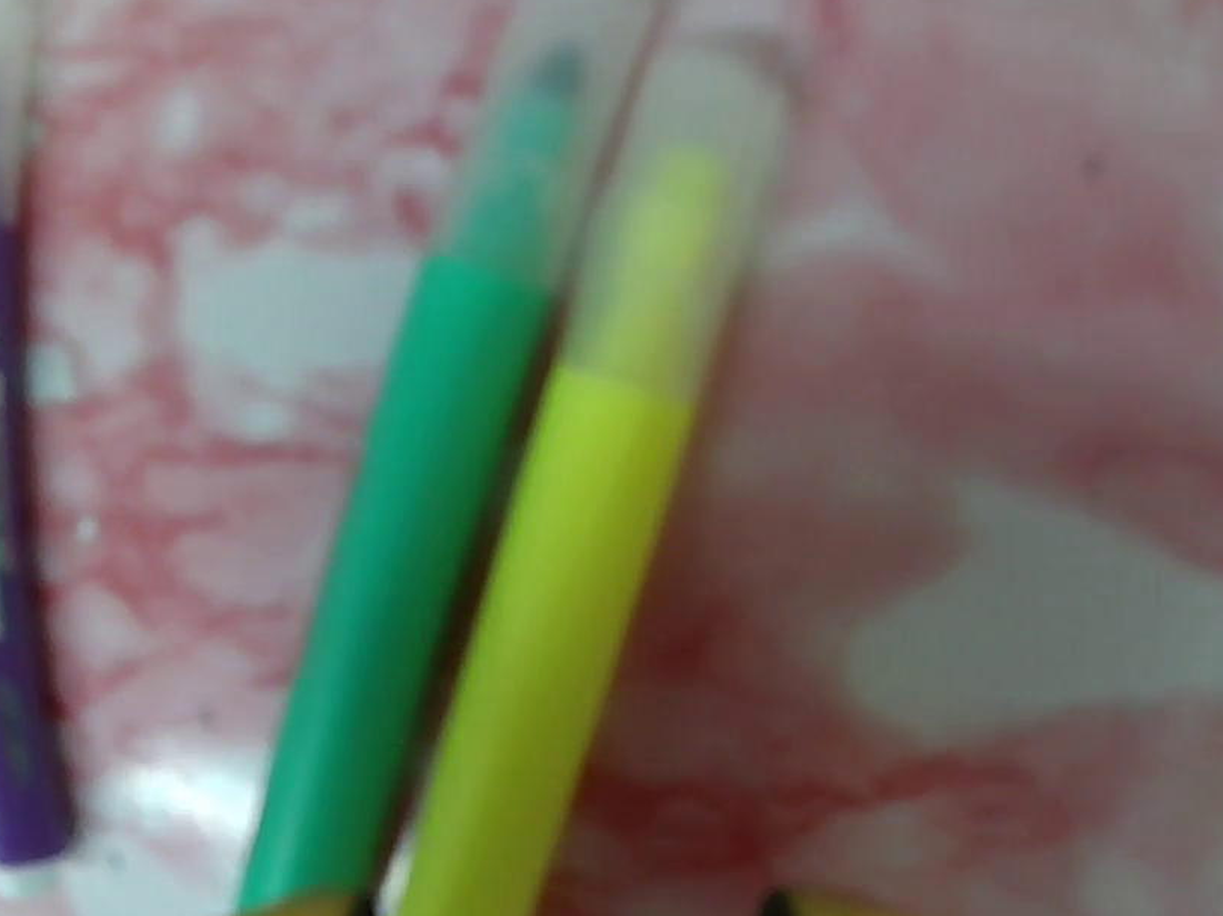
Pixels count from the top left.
1. If the aim is to nudge the green pen at (461,365) so it ends up further from the translucent cylindrical cap at (675,227), should the gripper contact the green pen at (461,365) on its right or left side from the camera's perspective?
Right
2. Would moving the gripper rightward in the image take it from the green pen at (461,365) toward the translucent cylindrical cap at (675,227)?
Yes
3. If y increases upward from the bottom of the image, is the y of the green pen at (461,365) minus the y of the purple pen at (11,774) positive or negative?
Positive
4. Swinging the camera to the right, is the purple pen at (11,774) lost from view earlier or later than the middle of the current shot?
Earlier
